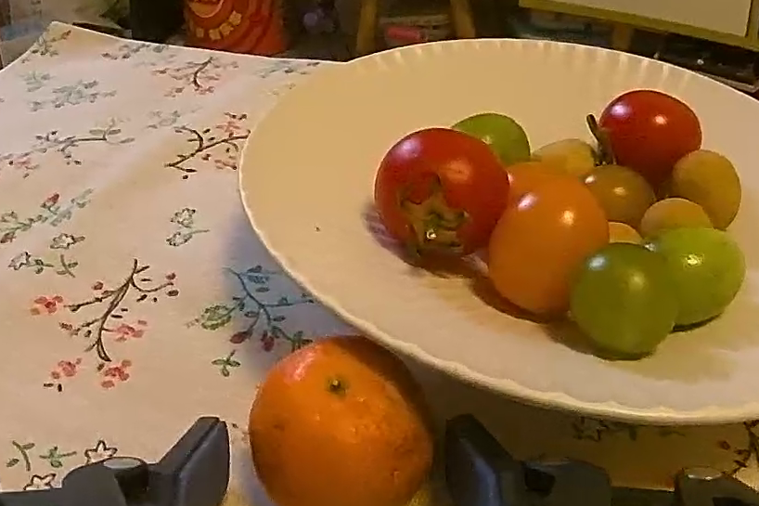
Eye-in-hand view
From the camera's view, would pushing the big orange mandarin at (338, 421) on its left side make it slide toward the orange tomato at (554, 224)?
yes
If the camera were pointing due south, would the orange tomato at (554, 224) be east or west of the big orange mandarin at (338, 421)?
west
